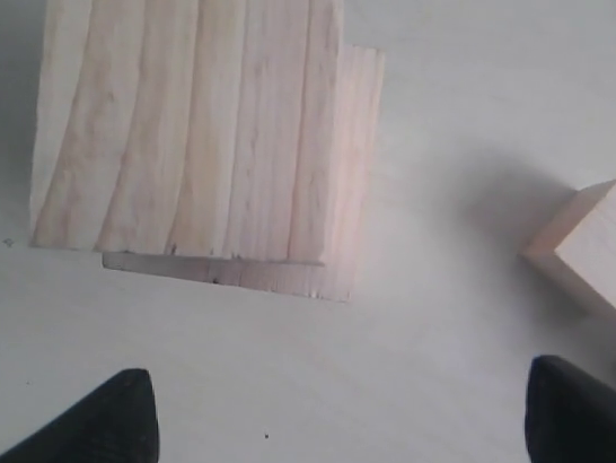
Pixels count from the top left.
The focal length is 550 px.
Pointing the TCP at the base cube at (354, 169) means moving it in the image up.
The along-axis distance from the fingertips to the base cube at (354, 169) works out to 0.07m.
